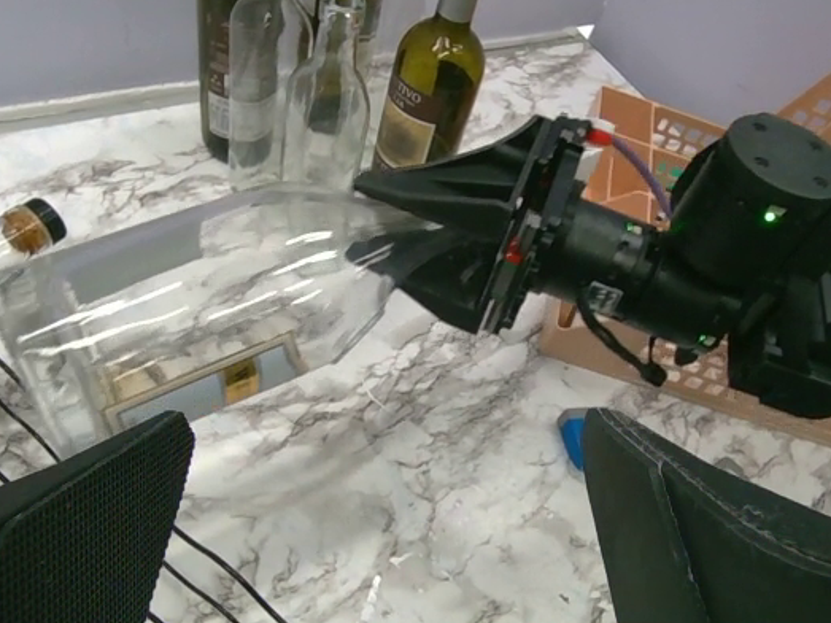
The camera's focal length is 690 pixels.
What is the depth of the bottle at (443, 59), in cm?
54.9
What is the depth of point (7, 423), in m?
0.501
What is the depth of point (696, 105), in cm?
93.1
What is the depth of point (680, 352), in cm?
39.2
